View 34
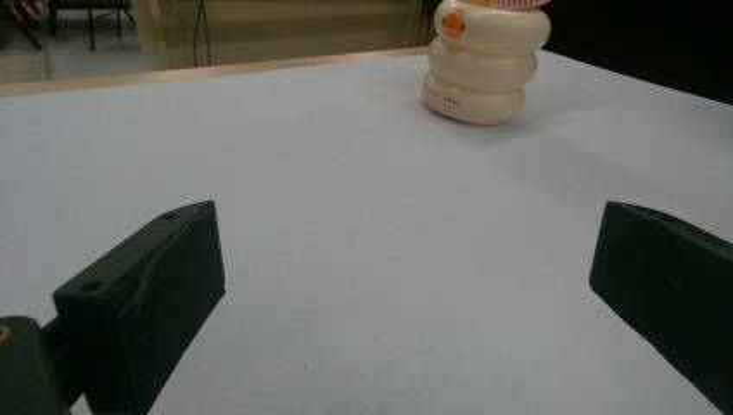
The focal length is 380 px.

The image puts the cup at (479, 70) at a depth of 326 millimeters.
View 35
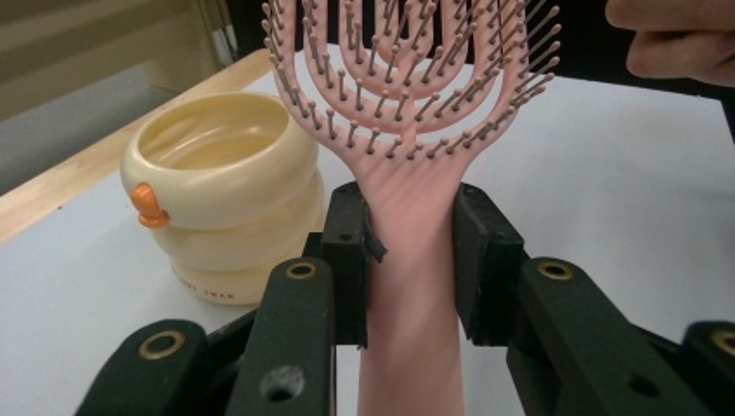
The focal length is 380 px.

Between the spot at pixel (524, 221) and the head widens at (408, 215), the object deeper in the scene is the spot at pixel (524, 221).
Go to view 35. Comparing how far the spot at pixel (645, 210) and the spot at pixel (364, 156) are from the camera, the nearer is the spot at pixel (364, 156).
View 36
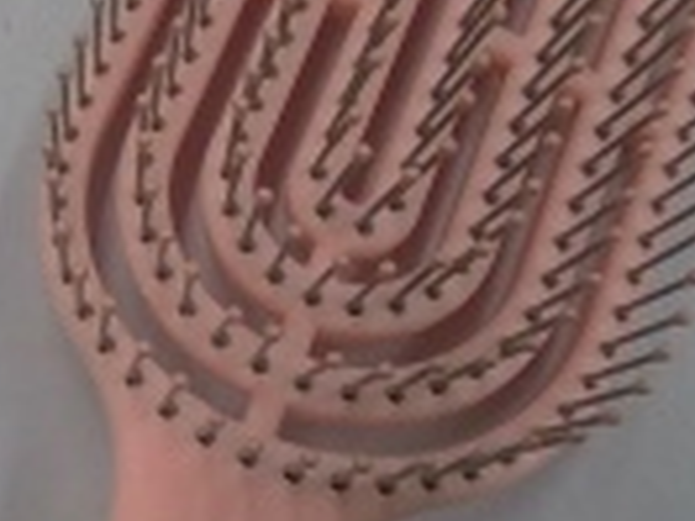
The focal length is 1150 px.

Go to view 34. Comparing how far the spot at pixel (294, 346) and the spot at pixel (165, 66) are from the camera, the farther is the spot at pixel (165, 66).
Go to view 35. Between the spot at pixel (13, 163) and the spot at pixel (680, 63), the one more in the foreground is the spot at pixel (680, 63).
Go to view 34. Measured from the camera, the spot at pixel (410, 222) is 231 millimeters away.
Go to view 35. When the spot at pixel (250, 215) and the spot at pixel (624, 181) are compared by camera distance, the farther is the spot at pixel (624, 181).
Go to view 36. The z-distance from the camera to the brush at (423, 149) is 140 millimeters.
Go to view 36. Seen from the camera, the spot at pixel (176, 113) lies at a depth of 138 millimeters.
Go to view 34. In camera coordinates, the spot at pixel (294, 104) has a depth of 359 millimeters.
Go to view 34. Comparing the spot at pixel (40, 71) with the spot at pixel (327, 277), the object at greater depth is the spot at pixel (40, 71).
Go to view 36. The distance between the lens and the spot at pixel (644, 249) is 149 millimeters.
